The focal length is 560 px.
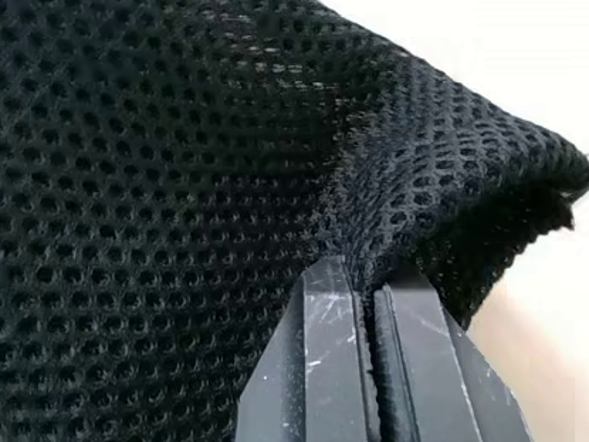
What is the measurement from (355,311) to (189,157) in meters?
0.05

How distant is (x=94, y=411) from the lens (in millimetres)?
86

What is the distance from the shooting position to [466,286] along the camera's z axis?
0.319 ft

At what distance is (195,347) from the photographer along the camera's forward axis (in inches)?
3.74

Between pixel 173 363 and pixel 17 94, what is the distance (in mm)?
51

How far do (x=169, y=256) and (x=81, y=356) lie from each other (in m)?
0.02

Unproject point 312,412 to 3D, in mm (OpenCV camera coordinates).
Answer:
(2, 21, 59)

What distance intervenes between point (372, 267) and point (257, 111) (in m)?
0.05

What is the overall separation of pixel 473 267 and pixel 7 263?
0.250 feet

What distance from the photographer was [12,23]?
92 millimetres

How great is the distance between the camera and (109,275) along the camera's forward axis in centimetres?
9.1

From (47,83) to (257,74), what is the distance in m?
0.04

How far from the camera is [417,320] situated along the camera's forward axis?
0.07 m

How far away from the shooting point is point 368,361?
0.07 metres

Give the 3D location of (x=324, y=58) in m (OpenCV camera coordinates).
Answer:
(0.006, -0.032, 0.111)

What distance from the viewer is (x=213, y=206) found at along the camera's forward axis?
10.5 centimetres

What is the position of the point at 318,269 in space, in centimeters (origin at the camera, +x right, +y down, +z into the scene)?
(0.3, 0.7, 8.0)

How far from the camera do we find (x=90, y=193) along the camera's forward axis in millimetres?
96
